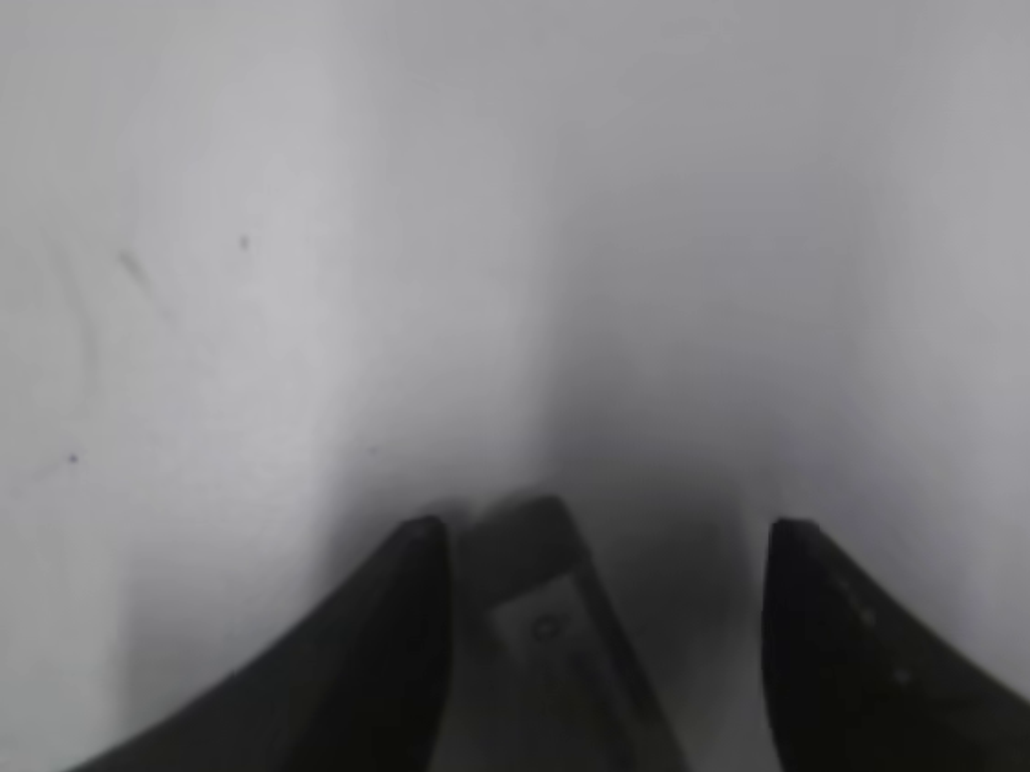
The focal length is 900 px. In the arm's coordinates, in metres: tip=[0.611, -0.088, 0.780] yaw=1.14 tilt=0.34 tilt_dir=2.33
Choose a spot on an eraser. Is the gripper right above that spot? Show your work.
Eraser: at (551, 621)
Where the gripper would land: (606, 610)
Error right in the picture ≈ -0.007 m
Error up in the picture ≈ -0.001 m
Picture right, in the arm's axes = (cos(yaw), sin(yaw)) = (cos(1.14), sin(1.14)) = (0.418, 0.909)
Picture up, in the arm's axes = (-sin(yaw), cos(yaw)) = (-0.909, 0.418)
Move = error right * picture right + error up * picture up = -0.007 * (0.418, 0.909) + (-0.001) * (-0.909, 0.418) = (-0.002, -0.007) m
Goal = tip + move = (0.611, -0.088) + (-0.002, -0.007) = (0.609, -0.095) m
Length of the move = sqrt((-0.002)^2 + (-0.007)^2) = 0.007 m
Lined up (within 0.02 m)? 0.007 < 0.02, so yes
